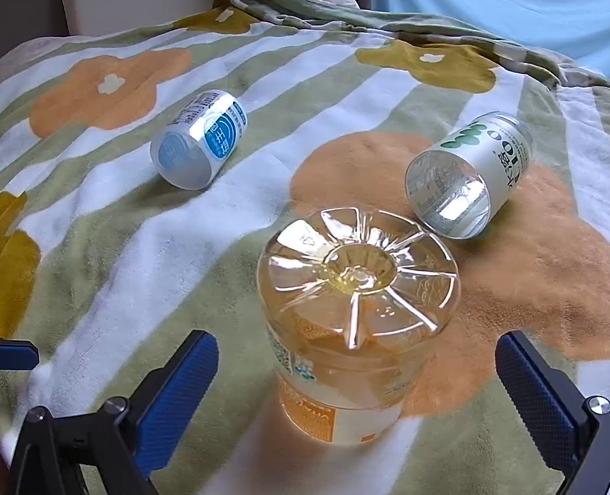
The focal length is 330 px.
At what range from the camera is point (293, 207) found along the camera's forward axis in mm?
232

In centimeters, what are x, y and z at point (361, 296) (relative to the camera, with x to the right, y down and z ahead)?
(1.5, 1.3, 8.5)

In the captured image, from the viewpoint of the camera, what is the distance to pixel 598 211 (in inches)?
7.76

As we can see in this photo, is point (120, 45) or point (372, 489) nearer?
point (372, 489)

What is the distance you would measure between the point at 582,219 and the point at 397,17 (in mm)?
638

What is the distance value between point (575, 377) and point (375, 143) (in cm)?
24.9

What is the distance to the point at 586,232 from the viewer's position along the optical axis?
180 millimetres

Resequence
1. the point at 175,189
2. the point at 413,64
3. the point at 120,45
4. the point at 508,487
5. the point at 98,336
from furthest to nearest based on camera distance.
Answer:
the point at 120,45
the point at 413,64
the point at 175,189
the point at 98,336
the point at 508,487

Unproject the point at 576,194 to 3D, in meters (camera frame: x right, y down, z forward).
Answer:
(0.237, -0.047, 0.216)

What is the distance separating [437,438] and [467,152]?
0.15 meters

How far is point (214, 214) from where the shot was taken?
224 mm

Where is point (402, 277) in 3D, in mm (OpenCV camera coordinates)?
(27, 8, 90)

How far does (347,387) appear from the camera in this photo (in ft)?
0.28

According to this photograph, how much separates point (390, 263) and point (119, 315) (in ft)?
0.51

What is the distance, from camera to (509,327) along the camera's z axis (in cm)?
14.6

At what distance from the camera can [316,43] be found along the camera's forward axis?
1.737 ft

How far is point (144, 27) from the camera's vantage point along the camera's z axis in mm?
582

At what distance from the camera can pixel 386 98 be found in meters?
0.36

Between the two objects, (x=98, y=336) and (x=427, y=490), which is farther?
(x=98, y=336)

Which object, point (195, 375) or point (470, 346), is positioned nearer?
point (195, 375)

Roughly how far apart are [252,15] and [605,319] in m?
0.88

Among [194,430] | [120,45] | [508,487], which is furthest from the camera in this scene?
[120,45]

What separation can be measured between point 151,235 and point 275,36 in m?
0.57
